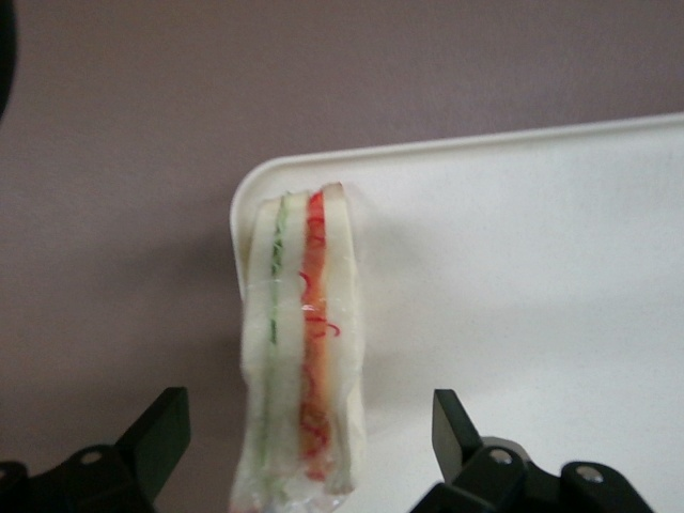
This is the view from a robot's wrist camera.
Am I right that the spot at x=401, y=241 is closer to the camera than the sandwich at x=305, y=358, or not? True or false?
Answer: false
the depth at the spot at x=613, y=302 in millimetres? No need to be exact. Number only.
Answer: 232
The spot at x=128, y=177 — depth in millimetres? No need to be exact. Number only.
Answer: 240
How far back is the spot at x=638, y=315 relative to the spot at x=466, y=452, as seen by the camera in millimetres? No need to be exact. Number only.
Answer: 120
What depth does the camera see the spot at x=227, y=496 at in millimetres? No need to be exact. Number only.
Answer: 270
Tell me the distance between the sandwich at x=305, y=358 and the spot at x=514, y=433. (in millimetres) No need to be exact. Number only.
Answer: 155
